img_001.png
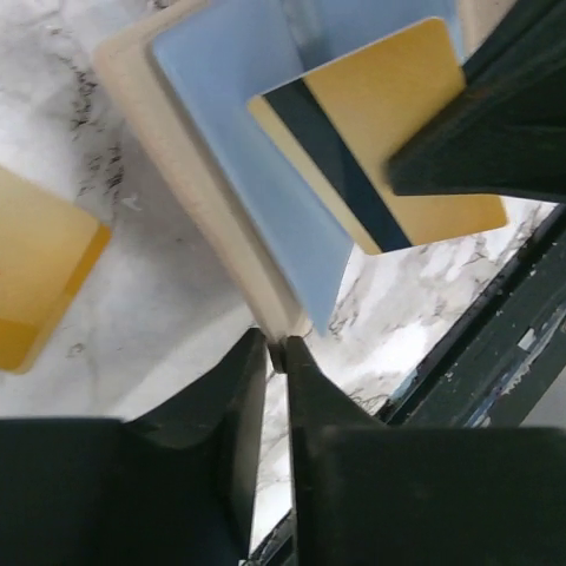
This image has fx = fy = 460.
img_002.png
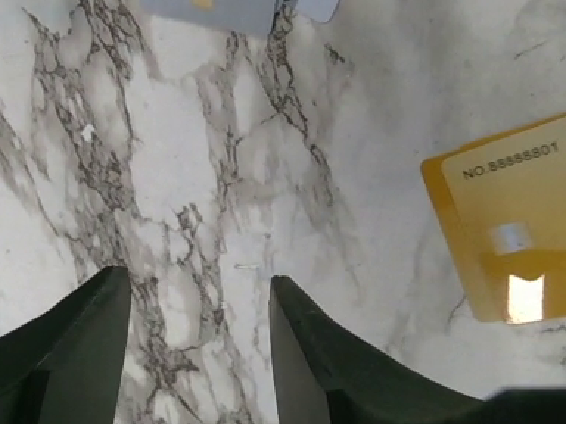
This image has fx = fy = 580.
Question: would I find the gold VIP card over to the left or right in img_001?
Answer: left

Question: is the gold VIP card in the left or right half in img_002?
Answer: right

